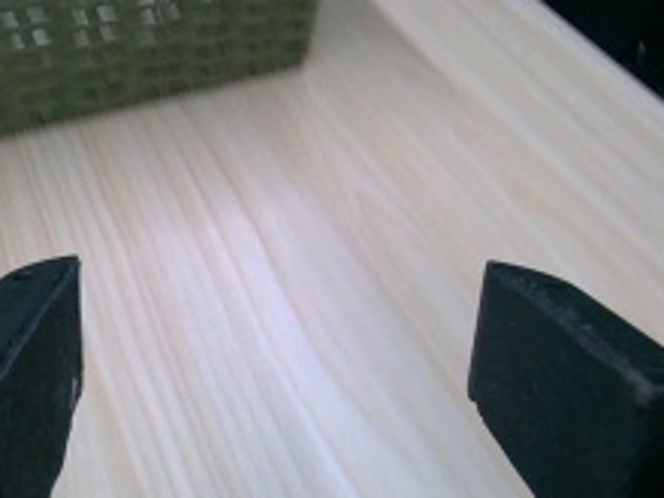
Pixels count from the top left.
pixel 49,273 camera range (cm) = 8.3
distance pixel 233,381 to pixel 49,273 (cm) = 15.3
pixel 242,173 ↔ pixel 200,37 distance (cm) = 6.5
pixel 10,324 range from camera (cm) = 6.9
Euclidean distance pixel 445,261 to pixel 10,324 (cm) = 22.6
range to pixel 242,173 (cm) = 29.0
